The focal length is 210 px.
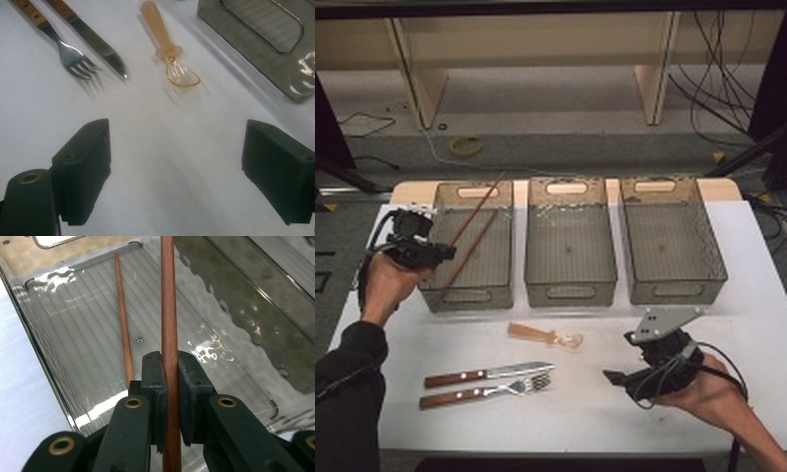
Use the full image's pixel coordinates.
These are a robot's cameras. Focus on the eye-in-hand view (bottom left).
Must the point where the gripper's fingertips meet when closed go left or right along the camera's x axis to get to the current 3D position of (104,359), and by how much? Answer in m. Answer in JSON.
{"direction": "left", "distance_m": 0.055}

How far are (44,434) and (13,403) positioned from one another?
0.040 meters

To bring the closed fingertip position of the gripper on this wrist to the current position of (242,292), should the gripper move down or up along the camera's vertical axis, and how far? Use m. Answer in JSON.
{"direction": "up", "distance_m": 0.056}

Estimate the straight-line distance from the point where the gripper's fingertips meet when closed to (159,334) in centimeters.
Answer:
10.8

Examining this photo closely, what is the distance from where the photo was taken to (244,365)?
0.704 ft

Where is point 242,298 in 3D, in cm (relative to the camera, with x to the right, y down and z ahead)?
(6.8, -4.5, 17.4)

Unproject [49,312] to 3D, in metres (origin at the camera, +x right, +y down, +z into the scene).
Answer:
(-0.112, -0.044, 0.217)

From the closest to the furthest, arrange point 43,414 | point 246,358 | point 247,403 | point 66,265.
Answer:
1. point 43,414
2. point 247,403
3. point 246,358
4. point 66,265

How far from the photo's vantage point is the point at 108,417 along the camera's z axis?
0.588ft

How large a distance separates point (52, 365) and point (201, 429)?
0.158 metres

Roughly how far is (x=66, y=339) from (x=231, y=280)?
0.159 m

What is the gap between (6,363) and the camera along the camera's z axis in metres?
0.192

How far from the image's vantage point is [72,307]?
0.222 metres

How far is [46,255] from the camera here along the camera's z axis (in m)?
0.225

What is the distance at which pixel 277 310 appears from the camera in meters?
0.152

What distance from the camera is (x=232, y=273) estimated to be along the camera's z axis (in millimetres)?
171

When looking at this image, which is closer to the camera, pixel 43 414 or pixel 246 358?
pixel 43 414

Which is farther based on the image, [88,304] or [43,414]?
[88,304]

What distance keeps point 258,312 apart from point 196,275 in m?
0.074

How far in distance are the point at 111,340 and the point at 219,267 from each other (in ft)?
0.387

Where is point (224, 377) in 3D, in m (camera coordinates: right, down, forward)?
(0.063, 0.023, 0.206)

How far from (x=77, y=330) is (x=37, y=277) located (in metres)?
0.084

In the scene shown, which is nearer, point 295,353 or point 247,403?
point 295,353

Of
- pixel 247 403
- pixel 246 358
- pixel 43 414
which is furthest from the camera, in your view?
pixel 246 358

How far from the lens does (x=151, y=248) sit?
0.259 m

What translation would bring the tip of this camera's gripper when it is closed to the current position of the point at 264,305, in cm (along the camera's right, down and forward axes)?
(7.3, -4.3, 4.5)

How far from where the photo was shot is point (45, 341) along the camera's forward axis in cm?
20.0
